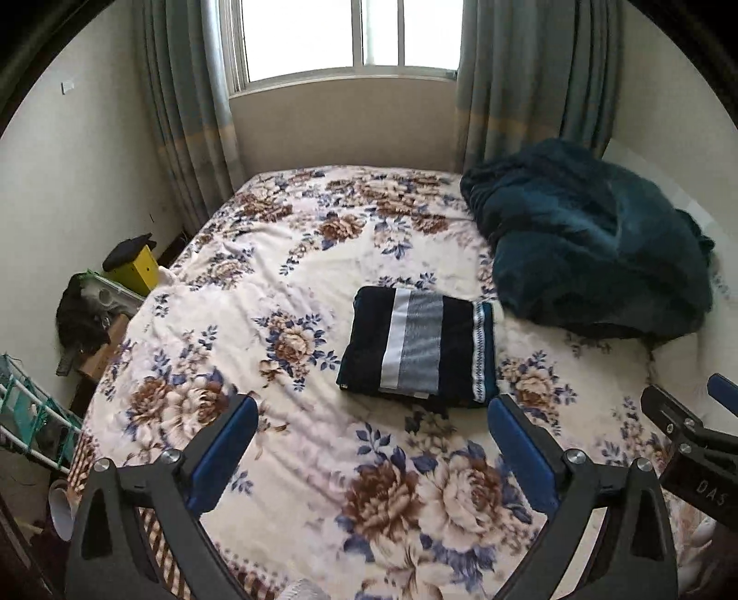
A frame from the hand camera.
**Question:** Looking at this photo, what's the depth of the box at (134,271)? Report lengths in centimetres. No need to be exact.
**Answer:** I'd estimate 107 centimetres.

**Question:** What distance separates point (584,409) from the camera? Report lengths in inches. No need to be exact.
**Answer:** Maybe 18 inches.

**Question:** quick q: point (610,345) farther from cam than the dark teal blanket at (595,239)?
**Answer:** Yes.

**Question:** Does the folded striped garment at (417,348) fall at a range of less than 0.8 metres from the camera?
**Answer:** Yes.

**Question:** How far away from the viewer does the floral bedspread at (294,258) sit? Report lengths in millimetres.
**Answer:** Approximately 777 millimetres.

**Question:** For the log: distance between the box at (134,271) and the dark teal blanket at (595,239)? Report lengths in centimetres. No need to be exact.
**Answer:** I get 186 centimetres.

